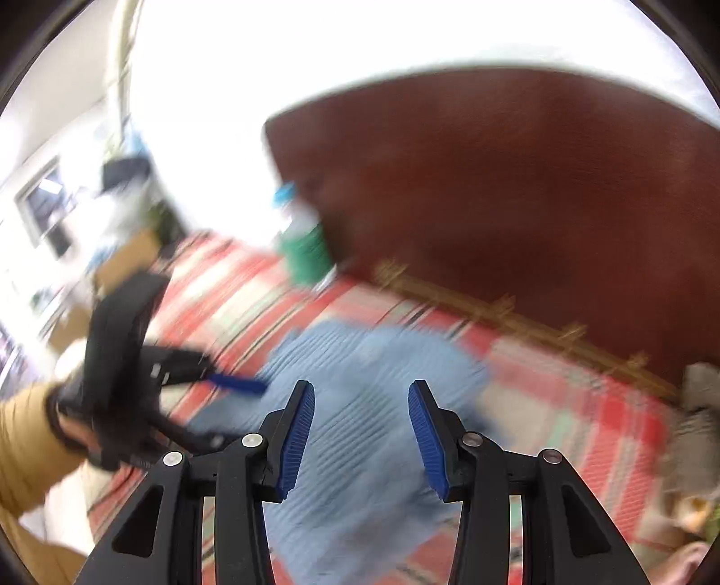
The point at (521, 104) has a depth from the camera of 123 mm.
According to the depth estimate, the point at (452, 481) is 64 mm from the camera.
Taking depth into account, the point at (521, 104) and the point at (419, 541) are 289 mm apart.
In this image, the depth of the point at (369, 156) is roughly 240 mm.
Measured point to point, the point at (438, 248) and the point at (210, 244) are 648 mm apart.
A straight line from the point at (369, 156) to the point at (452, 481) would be 267 mm long.
